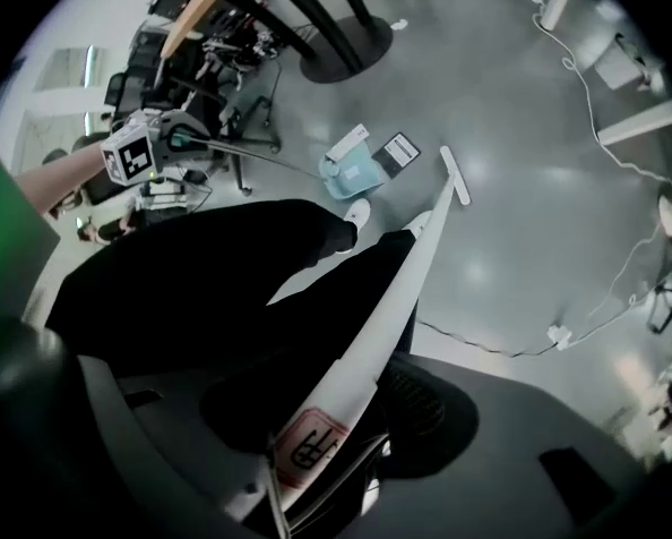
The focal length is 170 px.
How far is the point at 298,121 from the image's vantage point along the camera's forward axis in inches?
33.10

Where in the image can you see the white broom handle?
(362, 364)

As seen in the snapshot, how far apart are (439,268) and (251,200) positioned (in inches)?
54.05

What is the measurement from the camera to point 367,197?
0.81 metres

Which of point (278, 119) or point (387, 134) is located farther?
point (278, 119)

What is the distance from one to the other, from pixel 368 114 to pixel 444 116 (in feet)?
1.19

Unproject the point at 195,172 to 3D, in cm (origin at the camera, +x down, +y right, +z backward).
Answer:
(-54.3, -80.7, -72.4)

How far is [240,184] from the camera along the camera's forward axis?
108.9cm

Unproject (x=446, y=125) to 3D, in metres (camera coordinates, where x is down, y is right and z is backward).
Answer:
(-0.623, 0.484, -0.524)

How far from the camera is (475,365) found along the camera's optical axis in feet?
2.48

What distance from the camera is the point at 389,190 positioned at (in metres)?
0.74

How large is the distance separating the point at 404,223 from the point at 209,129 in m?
0.79

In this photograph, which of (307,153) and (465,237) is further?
(307,153)

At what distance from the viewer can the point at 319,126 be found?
79.3 cm

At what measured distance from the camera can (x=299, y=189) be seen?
980 millimetres

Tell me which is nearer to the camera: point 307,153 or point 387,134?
point 387,134

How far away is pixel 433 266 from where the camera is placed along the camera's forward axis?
75.2 centimetres
